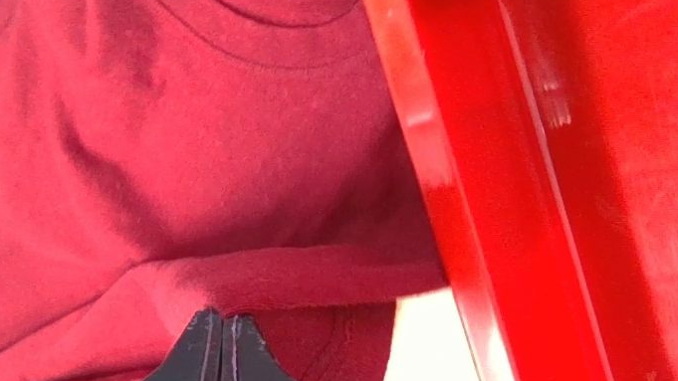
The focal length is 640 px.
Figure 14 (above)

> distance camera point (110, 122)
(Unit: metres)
I'd estimate 0.346 m.
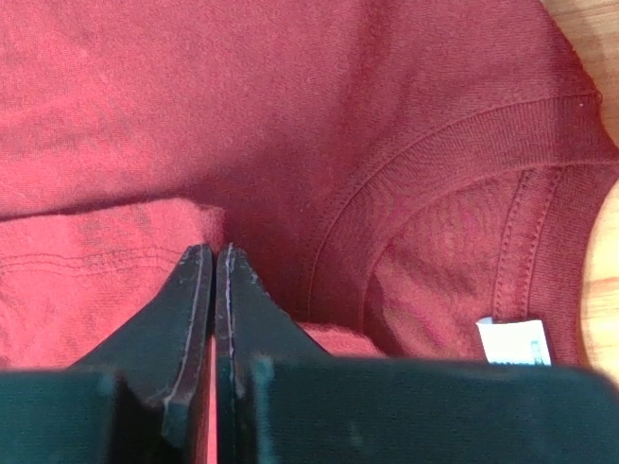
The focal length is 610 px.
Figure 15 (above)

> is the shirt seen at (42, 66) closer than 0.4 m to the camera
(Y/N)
Y.
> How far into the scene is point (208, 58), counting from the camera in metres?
Its depth is about 0.207 m.
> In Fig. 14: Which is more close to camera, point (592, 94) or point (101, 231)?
Point (592, 94), by the look of it.
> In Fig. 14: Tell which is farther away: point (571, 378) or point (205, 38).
The farther one is point (205, 38).
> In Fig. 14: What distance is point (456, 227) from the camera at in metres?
The camera is 0.206 m from point (456, 227).
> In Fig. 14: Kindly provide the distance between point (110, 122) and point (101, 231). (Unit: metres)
Just about 0.064 m.
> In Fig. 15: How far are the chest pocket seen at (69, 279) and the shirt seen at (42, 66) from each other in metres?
approx 0.091 m
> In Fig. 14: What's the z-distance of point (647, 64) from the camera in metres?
About 0.245 m.
